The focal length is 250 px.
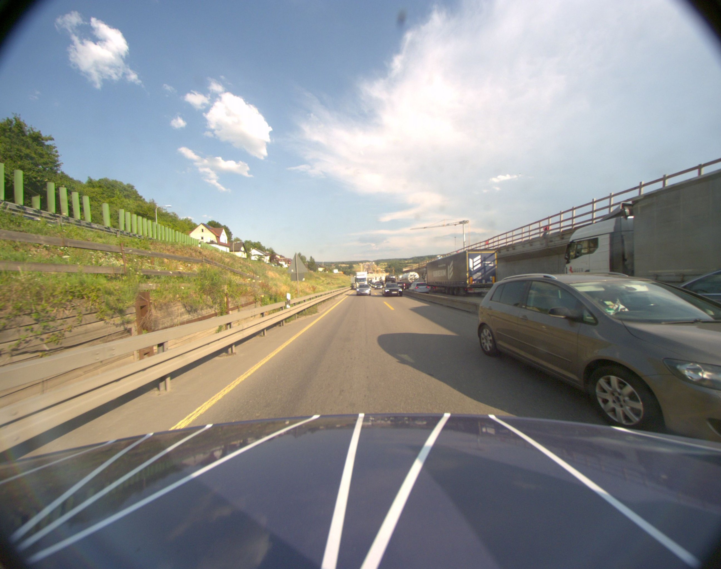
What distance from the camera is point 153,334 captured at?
226 inches

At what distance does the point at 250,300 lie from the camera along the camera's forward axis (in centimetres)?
1109

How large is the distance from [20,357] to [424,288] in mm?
26520

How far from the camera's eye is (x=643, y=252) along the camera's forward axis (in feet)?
25.7

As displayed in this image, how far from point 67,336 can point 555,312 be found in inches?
309

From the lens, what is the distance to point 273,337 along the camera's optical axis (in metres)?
8.13

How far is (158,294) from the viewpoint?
20.7ft

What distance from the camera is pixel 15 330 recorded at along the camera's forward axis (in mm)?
3482

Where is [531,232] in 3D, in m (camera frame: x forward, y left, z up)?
(22.68, -15.18, 4.93)

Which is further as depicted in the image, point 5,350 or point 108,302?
point 108,302

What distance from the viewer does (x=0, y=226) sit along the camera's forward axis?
747 cm

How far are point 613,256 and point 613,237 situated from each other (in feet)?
2.09

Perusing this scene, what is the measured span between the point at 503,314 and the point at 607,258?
8172 millimetres

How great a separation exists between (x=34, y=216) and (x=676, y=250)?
21232 mm

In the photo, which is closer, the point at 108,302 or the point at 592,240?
the point at 108,302

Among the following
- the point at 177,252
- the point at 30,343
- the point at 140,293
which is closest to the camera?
the point at 30,343

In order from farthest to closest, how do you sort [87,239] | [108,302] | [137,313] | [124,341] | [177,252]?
[177,252]
[87,239]
[137,313]
[124,341]
[108,302]

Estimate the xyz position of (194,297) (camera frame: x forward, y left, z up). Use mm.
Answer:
(7289, 4830, -291)

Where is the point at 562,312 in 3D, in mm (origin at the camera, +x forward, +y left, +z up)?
(4703, -3734, -472)

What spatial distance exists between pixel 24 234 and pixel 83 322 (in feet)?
23.5

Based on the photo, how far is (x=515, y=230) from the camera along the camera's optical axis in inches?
992

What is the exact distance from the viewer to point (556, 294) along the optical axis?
4353 millimetres

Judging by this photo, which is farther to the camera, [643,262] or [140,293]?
[643,262]
